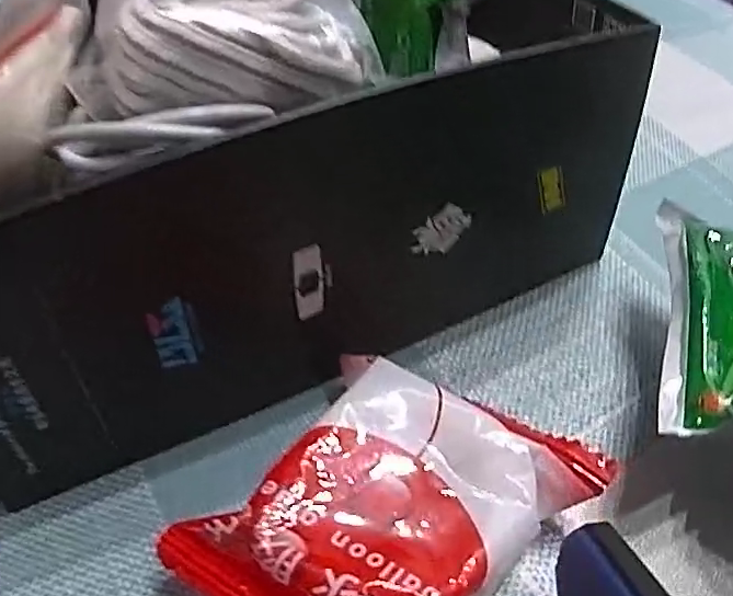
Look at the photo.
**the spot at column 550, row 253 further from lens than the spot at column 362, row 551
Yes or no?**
yes

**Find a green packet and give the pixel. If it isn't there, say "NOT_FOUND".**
column 420, row 6

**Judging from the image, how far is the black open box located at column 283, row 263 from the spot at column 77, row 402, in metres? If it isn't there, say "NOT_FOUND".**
0.049 m

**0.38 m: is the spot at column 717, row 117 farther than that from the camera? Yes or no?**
no

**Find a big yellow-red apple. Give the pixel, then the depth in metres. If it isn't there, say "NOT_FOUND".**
NOT_FOUND

